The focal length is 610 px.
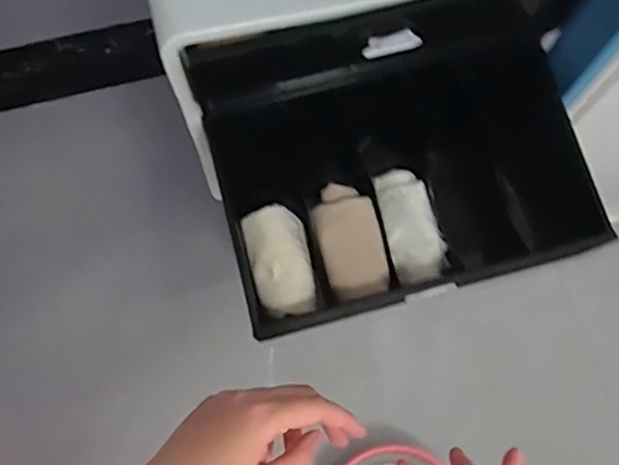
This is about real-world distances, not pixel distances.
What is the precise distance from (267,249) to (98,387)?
88.8 cm

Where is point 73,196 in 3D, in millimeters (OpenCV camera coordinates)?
(-552, -84, 1432)

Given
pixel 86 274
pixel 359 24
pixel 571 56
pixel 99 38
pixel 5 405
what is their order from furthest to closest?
1. pixel 99 38
2. pixel 86 274
3. pixel 5 405
4. pixel 571 56
5. pixel 359 24

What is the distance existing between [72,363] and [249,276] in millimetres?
890

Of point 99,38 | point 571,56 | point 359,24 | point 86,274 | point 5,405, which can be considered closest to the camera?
point 359,24

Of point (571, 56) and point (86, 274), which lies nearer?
point (571, 56)

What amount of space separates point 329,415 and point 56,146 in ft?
4.192

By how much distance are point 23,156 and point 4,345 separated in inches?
17.46

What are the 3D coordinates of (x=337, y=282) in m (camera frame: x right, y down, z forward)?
(0.024, 0.043, 0.528)

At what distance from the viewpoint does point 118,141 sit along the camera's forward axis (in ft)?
4.762

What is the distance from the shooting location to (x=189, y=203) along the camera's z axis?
1.392 m

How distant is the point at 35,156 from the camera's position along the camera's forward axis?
1.439m

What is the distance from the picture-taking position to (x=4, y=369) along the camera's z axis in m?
1.262

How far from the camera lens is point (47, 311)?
51.98 inches

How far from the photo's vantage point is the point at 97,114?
1.444 m

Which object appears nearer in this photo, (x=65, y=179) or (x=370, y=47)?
(x=370, y=47)

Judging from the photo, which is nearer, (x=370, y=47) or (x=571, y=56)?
(x=370, y=47)

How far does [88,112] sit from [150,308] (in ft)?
1.633

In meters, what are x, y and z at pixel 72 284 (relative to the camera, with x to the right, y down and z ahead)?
(-0.520, 0.115, 1.343)

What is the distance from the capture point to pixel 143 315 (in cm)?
130.8

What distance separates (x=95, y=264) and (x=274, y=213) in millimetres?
945

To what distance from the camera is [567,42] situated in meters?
0.554

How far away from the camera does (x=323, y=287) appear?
52.6cm
